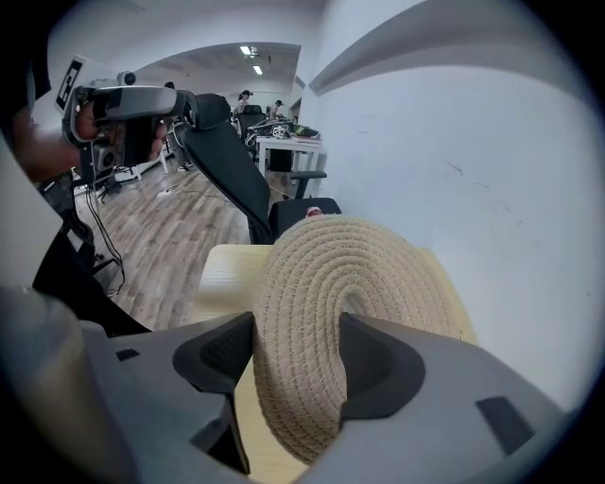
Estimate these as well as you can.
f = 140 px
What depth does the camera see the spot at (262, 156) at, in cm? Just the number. 113.4
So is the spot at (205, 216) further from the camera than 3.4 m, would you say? no
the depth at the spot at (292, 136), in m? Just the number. 1.167
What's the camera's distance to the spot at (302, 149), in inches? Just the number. 44.6
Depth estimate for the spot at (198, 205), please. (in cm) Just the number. 148.4
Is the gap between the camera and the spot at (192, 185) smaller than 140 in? yes
